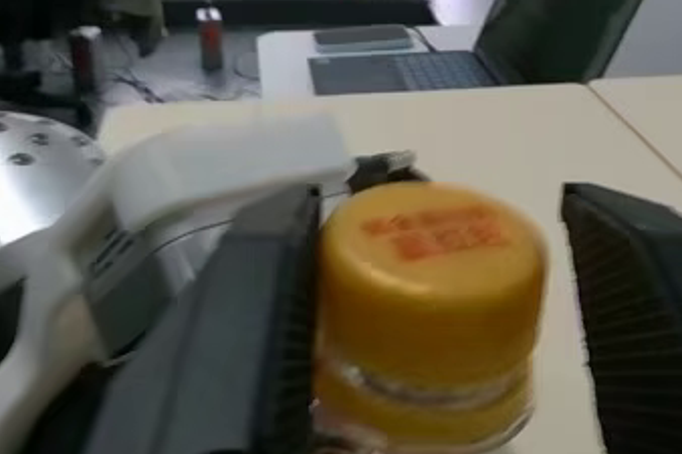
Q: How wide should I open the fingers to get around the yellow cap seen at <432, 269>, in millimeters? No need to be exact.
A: The width across the yellow cap seen at <432, 269> works out to 23 millimeters.
